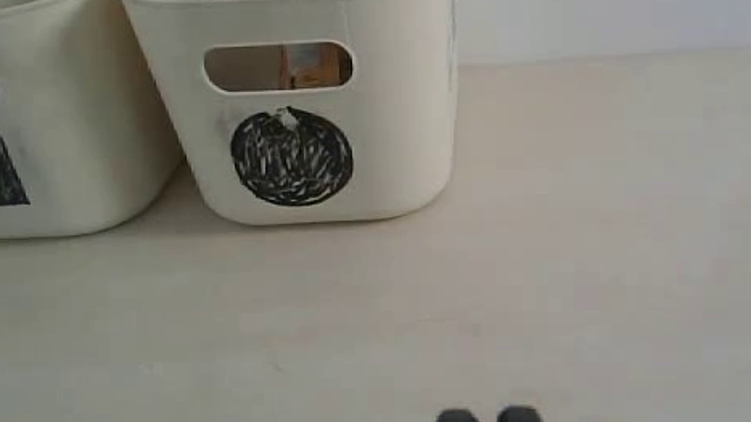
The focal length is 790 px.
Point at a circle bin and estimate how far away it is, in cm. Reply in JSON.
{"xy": [180, 15], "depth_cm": 39.2}
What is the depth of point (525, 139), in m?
0.558
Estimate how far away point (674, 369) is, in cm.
36.6
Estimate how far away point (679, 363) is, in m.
0.369
